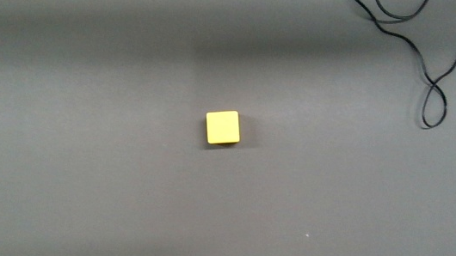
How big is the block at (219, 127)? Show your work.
Actual size ≈ 5.1 cm
Endpoints: (206, 128), (238, 126)
Size in the image = √((238 - 206)² + (128 - 126)²) = 32 px
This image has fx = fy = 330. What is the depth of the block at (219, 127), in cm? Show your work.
Depth = focal length × actual size / size in the image = 330 × 5.1 / 32 = 52.6 cm
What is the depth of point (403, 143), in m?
0.561
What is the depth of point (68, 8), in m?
0.584
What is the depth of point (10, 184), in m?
0.621
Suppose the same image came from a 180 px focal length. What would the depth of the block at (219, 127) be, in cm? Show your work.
Depth = focal length × actual size / size in the image = 180 × 5.1 / 32 = 28.7 cm
